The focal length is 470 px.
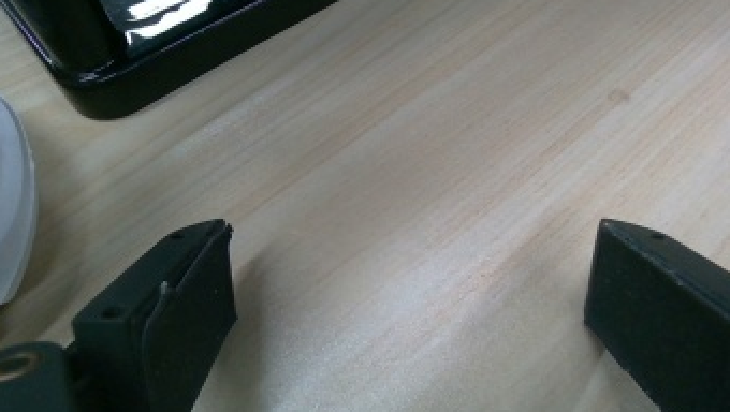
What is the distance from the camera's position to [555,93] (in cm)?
13.5

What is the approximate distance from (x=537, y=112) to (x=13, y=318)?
140 millimetres

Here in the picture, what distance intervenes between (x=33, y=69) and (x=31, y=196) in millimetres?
66

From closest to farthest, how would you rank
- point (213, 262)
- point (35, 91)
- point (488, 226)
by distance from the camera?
point (213, 262) → point (488, 226) → point (35, 91)

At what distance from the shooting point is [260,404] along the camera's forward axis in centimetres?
9.3

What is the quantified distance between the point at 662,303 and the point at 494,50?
0.324 feet

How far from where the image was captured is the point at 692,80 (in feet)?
0.45

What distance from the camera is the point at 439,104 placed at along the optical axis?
0.13 m

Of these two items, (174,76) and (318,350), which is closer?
(318,350)

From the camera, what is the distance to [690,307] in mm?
62

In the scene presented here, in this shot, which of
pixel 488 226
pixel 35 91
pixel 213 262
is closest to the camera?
pixel 213 262

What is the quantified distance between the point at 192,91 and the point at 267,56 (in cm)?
2.5

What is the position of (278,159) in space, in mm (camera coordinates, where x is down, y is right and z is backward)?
(-12, -23, -123)

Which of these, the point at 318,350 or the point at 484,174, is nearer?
the point at 318,350

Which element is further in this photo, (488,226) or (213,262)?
(488,226)

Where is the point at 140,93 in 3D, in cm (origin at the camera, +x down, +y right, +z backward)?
(-3.1, -6.1, -12.8)

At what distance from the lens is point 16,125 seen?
10.3 centimetres

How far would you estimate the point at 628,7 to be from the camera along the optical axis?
6.09 inches

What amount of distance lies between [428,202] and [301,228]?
3.2cm

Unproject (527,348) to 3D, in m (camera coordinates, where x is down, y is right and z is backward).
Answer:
(0.031, 0.035, -0.099)

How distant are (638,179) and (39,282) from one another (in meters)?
0.15

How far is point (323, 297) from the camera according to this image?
0.342 ft

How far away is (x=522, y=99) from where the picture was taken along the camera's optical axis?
5.28 inches
